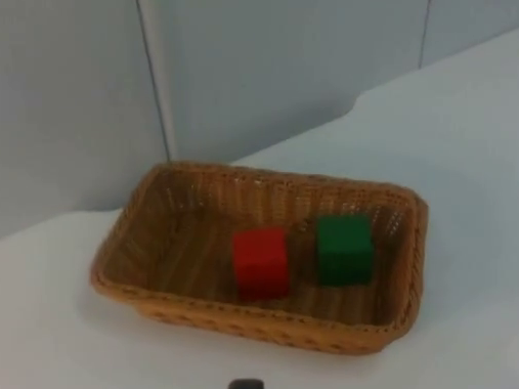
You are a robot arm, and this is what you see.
The green cube at pixel 344,245 is smaller than the basket at pixel 163,260 in real life: false or true?
Answer: true
Reading the objects left to right like words in a sentence, does the green cube at pixel 344,245 come after or before the red cube at pixel 260,263?
Answer: after
Suppose the length of the red cube at pixel 260,263 minus the length of the basket at pixel 163,260 came out above zero. Must something have gone wrong?
Answer: yes
From the viewpoint of someone facing the lens, which side is the red cube at pixel 260,263 on when compared to the green cube at pixel 344,245, right or left?
Answer: right
